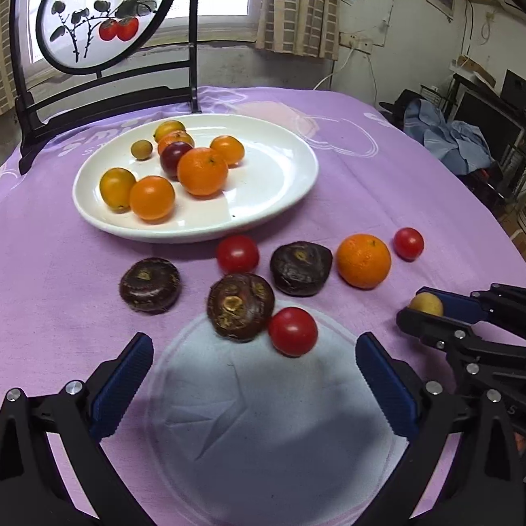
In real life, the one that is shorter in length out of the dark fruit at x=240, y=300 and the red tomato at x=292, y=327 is the red tomato.
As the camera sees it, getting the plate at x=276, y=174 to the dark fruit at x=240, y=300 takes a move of 32mm to the left, 118mm down and 109mm back.
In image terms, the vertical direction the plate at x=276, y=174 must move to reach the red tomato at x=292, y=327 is down.
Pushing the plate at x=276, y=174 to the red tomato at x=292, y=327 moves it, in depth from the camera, closer
